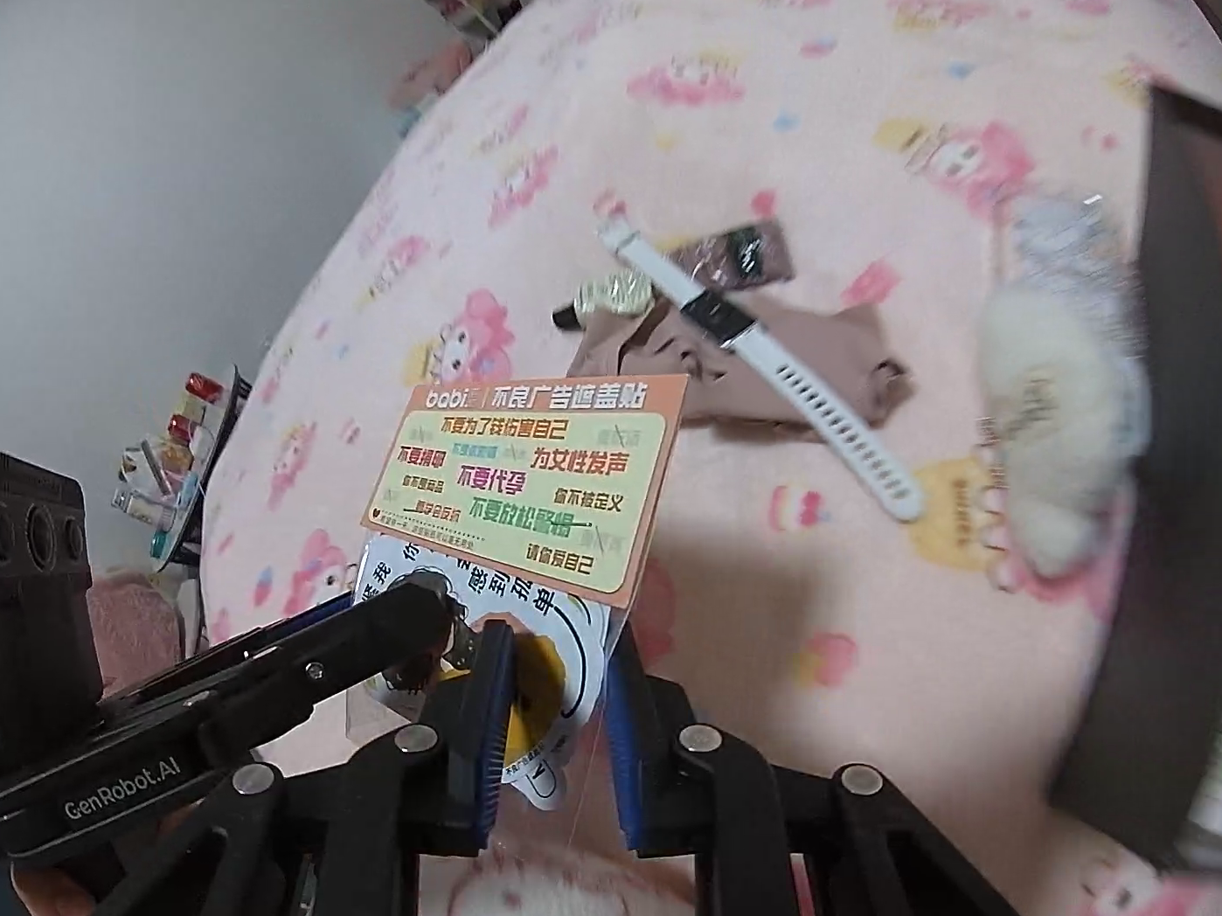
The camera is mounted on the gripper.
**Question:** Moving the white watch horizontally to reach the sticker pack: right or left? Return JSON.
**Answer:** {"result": "left"}

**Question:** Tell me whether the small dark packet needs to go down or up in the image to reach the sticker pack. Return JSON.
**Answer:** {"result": "down"}

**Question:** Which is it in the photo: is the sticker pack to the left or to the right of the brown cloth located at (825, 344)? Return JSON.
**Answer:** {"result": "left"}

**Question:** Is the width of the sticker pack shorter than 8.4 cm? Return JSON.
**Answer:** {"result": true}

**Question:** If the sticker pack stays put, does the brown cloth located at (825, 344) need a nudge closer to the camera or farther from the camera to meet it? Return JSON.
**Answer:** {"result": "closer"}

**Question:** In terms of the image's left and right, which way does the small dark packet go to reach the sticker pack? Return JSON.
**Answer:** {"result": "left"}

